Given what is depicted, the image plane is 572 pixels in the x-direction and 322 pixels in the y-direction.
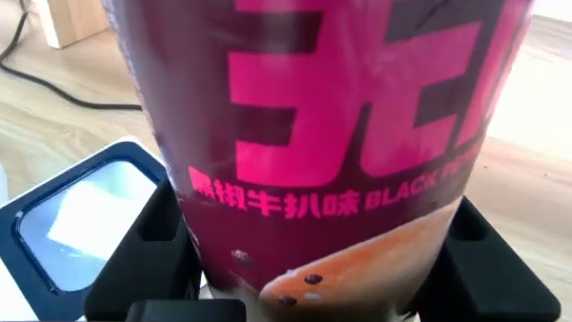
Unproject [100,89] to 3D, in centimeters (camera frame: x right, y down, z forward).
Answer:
(-21.8, -8.3, 39.0)

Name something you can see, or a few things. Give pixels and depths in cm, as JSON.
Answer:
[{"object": "can", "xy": [340, 120], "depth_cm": 4.6}]

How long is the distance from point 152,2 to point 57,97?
0.405m

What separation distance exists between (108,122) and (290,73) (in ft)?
1.156

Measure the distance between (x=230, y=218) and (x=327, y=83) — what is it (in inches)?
1.17

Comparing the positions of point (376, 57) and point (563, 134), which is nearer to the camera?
point (376, 57)

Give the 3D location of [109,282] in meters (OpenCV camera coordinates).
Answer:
(-0.036, 0.025, 0.069)

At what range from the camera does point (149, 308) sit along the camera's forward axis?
61mm

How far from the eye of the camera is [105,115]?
35.2 centimetres

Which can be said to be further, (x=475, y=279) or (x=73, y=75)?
(x=73, y=75)

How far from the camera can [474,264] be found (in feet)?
0.244

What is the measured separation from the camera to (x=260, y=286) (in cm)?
6.9

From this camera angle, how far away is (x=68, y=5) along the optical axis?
43.9 cm

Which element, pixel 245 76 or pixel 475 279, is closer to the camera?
pixel 245 76

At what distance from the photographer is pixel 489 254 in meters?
0.078

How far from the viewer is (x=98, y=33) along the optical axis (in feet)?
1.650

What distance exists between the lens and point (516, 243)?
0.938 feet
